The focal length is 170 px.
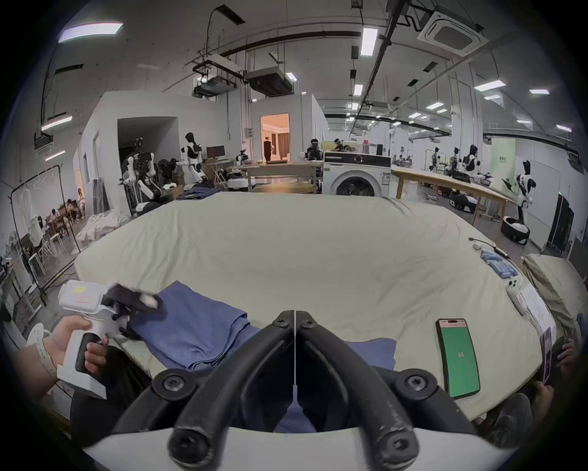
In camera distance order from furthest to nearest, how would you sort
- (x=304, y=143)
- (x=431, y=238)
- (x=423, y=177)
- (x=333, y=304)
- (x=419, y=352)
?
(x=304, y=143), (x=423, y=177), (x=431, y=238), (x=333, y=304), (x=419, y=352)

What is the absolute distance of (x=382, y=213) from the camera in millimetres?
739

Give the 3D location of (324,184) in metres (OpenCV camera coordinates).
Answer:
(0.264, -0.450, 1.470)

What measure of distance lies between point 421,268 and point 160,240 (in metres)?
0.858

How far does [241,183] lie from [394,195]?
3.356m

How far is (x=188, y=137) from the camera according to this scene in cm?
297.4

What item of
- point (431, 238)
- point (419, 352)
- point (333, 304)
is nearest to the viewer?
point (419, 352)

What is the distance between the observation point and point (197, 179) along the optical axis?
133.19 inches

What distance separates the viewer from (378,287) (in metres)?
0.337

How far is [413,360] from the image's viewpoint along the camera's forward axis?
0.181 meters

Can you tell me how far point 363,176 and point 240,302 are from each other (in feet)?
4.573

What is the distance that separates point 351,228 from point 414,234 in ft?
0.811

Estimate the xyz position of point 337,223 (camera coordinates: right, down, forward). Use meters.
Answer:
(0.165, -0.049, 0.648)

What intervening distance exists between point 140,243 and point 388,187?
1.692 metres

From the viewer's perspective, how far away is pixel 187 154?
10.061 feet

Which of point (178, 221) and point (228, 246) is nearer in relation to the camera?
point (228, 246)

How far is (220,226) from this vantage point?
634 mm

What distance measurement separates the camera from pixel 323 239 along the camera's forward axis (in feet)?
1.754

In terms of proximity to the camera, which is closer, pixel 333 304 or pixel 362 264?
pixel 333 304

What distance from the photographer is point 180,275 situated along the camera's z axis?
37.0 cm

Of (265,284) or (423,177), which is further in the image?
(423,177)

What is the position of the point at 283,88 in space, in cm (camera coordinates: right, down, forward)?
(-33.3, -461.8, 419.9)

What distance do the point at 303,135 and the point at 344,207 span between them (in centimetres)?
522.9
